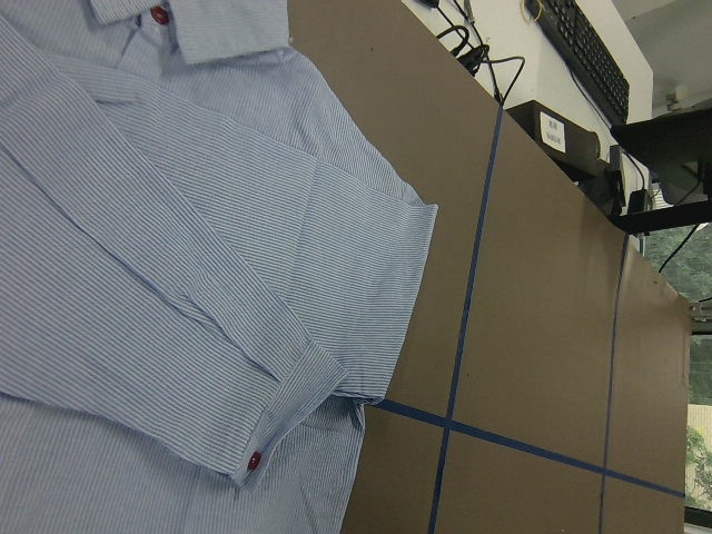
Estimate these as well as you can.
Tell me the distance from the viewpoint to the spot at x=188, y=476. Report lengths in centimeters. A rough figure will do. Number only. -> 35
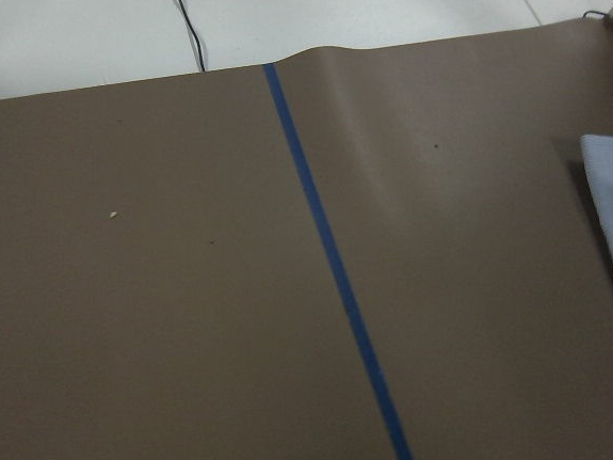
Tell me the distance from the viewpoint to the spot at x=594, y=424. Report lengths in centimeters. A rough figure will do. Number only. -> 34
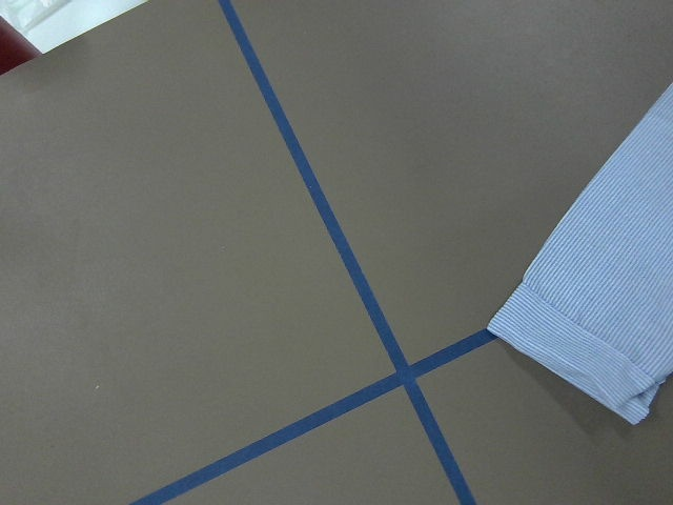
Tell me the distance from the viewpoint to the spot at x=69, y=450. Report lengths in centimeters. A rough figure will do. Number only. -> 38
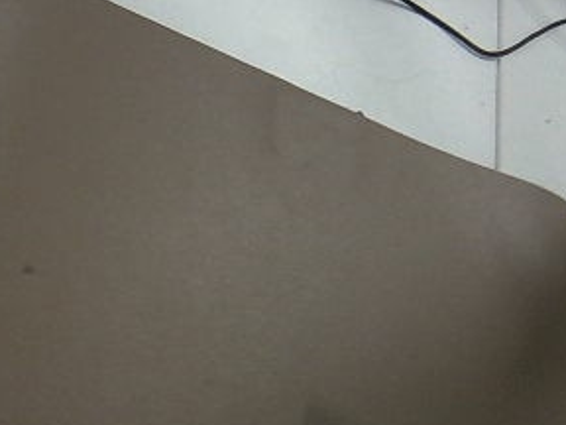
Tell me the distance from the viewpoint to the spot at x=276, y=359. Report lengths in centimeters. A rough figure will do. Number only. -> 33
